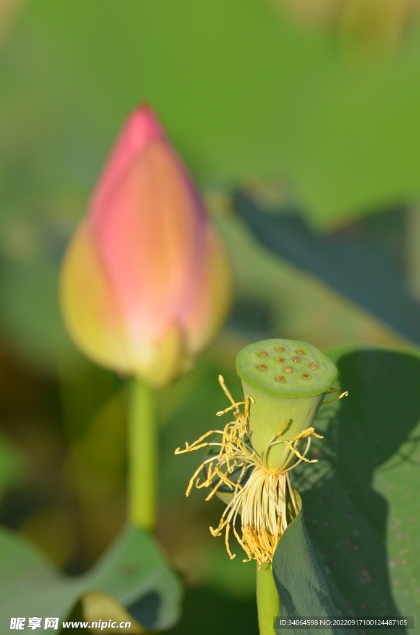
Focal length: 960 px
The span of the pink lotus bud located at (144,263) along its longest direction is 110 millimetres.
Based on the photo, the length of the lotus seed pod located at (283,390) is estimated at 34 millimetres.
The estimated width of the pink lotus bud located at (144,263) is 66 millimetres.
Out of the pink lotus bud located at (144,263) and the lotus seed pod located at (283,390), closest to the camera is the lotus seed pod.
